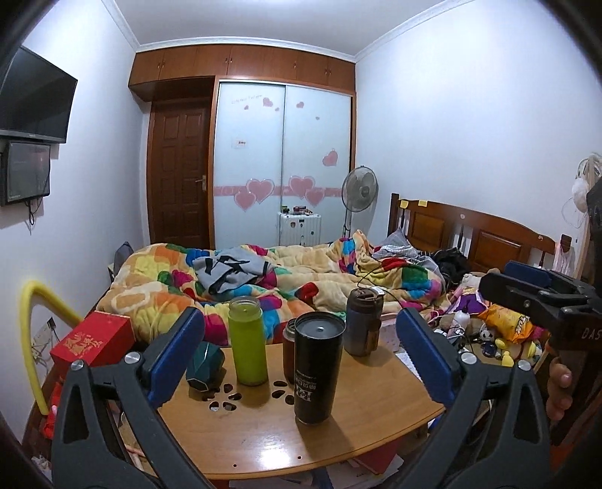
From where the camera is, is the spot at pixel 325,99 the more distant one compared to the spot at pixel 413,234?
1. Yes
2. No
1.
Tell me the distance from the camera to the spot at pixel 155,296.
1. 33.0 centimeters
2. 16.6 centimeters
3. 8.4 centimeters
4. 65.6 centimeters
4.
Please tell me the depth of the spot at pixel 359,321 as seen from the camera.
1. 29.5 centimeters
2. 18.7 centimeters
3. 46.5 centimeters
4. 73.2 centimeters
3.
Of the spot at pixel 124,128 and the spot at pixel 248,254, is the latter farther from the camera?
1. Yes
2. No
2.
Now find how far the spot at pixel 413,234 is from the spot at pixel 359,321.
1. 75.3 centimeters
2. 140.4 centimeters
2.
